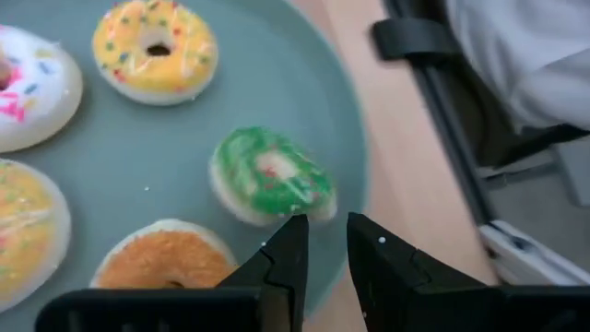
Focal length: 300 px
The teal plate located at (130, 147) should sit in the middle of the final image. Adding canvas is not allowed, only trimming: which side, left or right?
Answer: right
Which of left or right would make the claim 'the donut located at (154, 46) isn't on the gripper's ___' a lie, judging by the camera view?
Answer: left
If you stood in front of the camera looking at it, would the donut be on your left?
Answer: no
